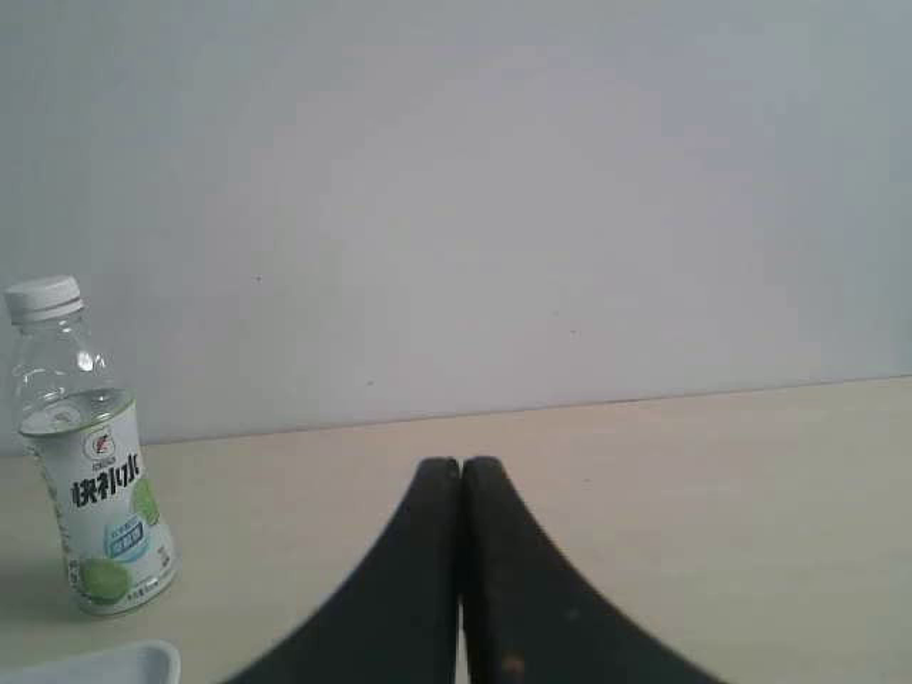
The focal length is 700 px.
Hey, is the bottle near (97,492) within 0.8 m of your fingertips right now? Write 1 for yes and 0 for no. -> 1
